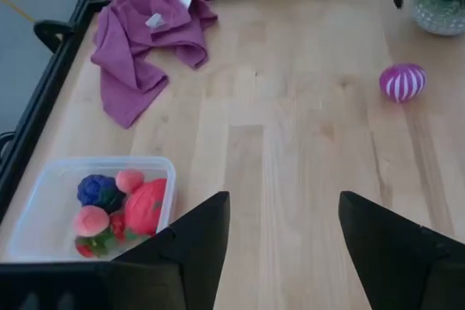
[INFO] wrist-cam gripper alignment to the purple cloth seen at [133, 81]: Left 21 centimeters, then up 2 centimeters
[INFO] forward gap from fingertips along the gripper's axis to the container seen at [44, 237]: 18 centimeters
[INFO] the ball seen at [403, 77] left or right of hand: Right
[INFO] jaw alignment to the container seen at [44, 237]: Left 27 centimeters, then down 14 centimeters
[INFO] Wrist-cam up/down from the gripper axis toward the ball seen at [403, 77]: Up
